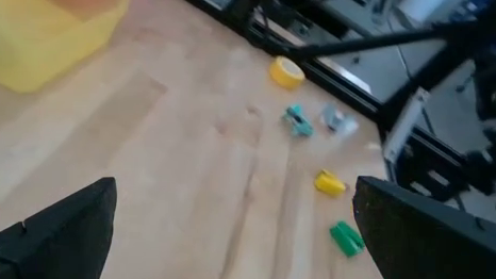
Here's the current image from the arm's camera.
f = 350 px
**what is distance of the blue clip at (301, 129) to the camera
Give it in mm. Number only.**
518

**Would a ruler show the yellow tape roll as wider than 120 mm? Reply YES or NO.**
NO

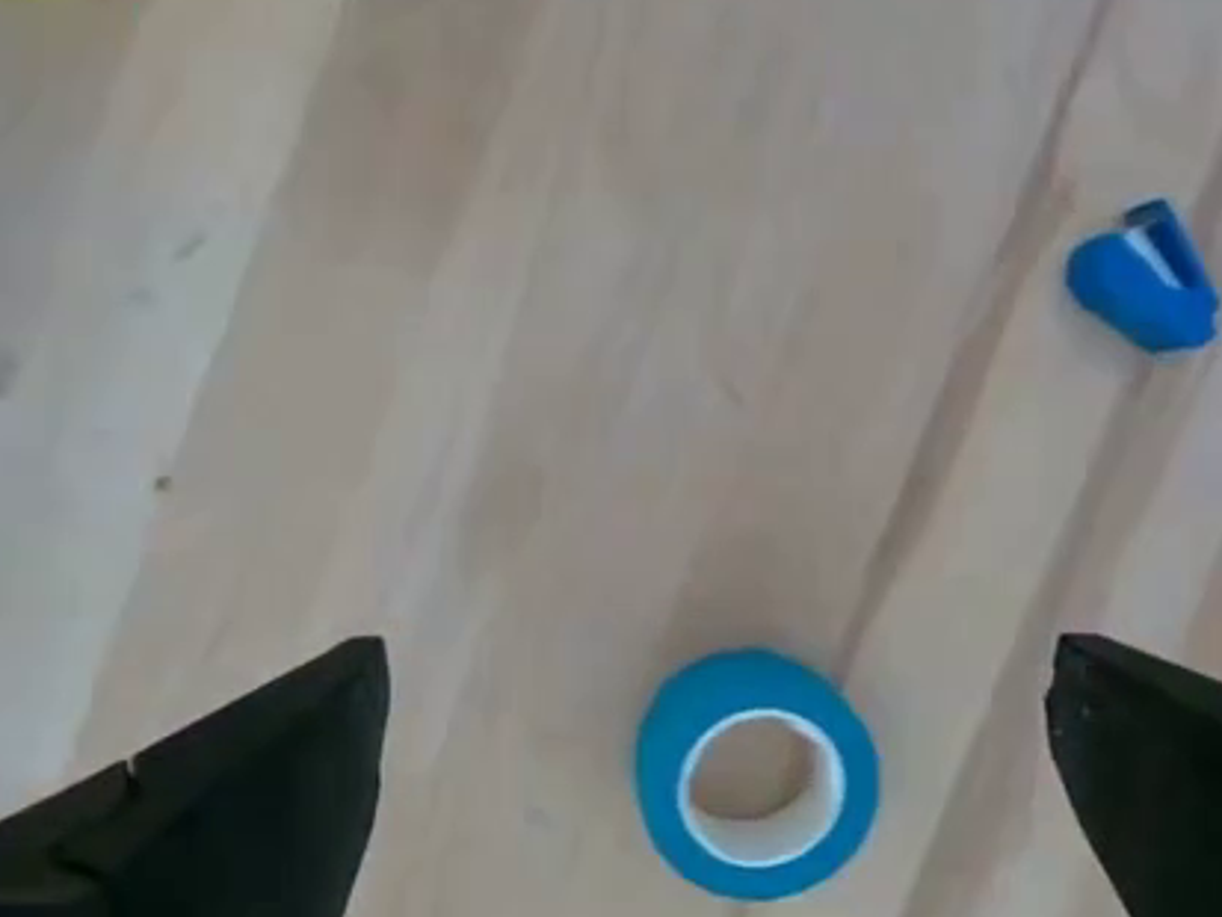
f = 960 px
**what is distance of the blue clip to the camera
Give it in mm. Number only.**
246

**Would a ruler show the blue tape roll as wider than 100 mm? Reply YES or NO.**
NO

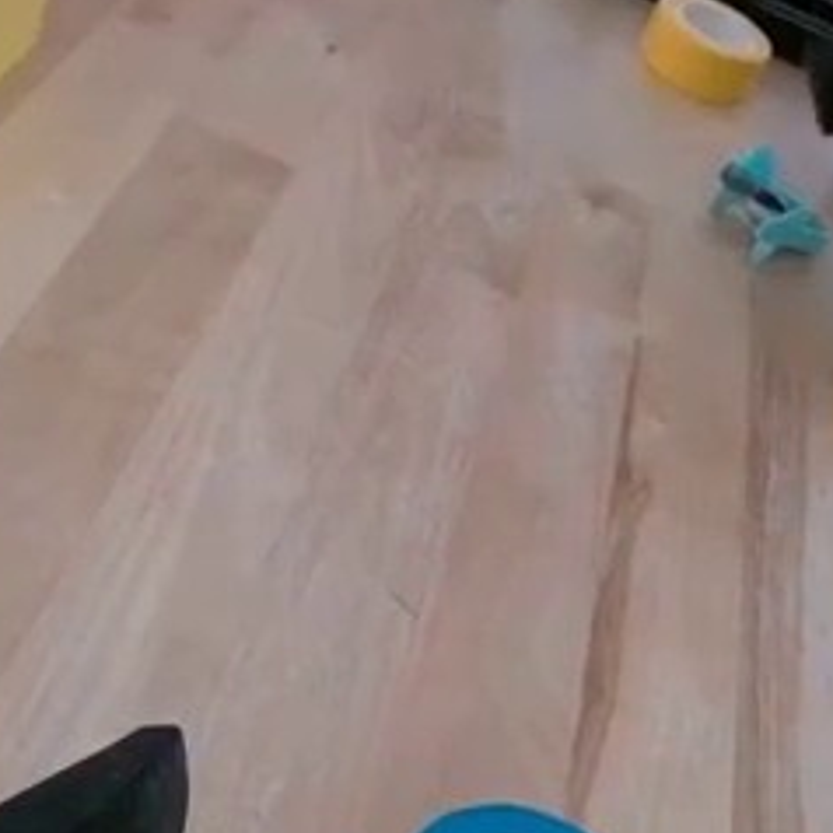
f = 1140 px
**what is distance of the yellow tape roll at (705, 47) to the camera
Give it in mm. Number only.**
545

